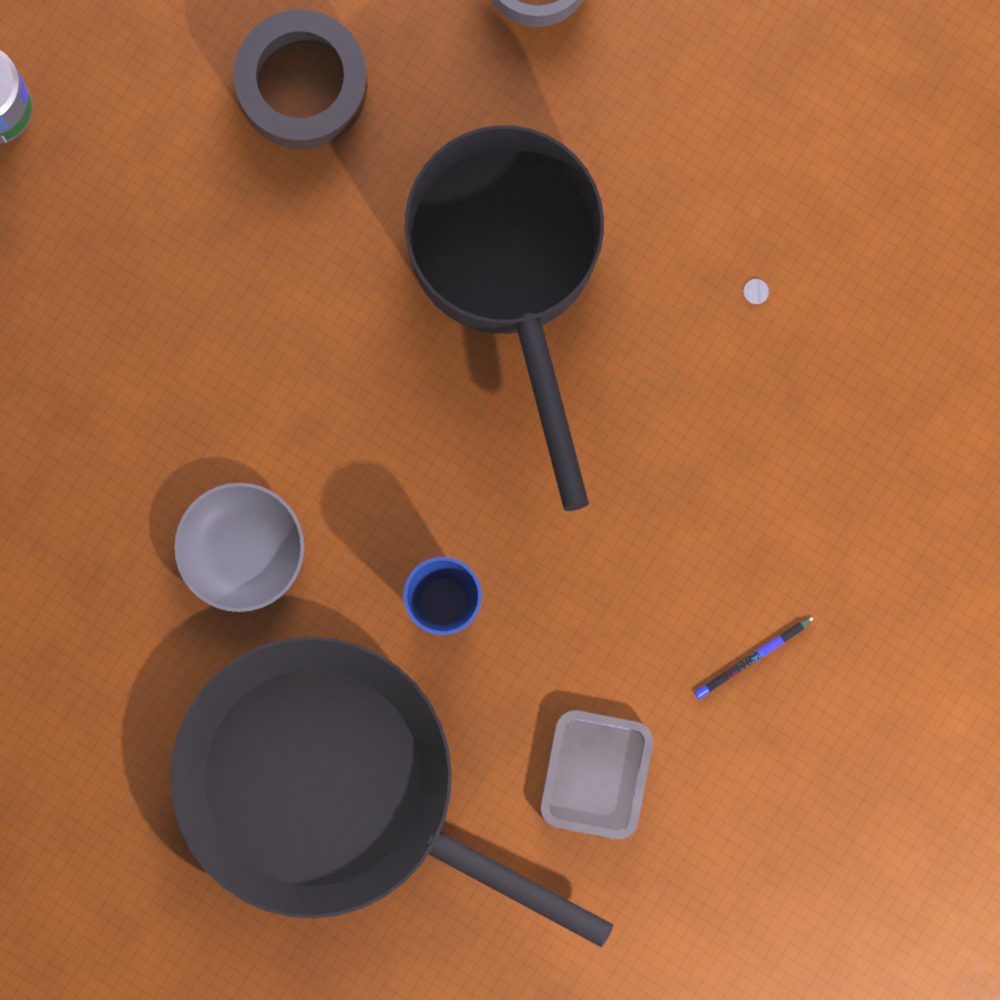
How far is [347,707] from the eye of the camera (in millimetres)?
3456

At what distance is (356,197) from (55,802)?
0.587 meters

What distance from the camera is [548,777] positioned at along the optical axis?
11.264 feet

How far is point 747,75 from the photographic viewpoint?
3.509 meters

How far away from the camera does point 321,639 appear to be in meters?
3.419

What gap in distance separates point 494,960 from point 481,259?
608mm

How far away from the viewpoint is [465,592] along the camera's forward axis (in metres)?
3.458

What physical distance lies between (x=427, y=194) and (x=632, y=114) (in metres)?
0.193

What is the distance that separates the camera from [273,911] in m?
3.400

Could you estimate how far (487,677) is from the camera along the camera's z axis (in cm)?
346.3

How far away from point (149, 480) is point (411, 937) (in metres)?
0.456

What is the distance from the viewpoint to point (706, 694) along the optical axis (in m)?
3.460

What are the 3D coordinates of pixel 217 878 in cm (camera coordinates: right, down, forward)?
(-24.0, 32.2, 340.2)

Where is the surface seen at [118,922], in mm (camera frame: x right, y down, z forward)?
(-328, 364, 3442)
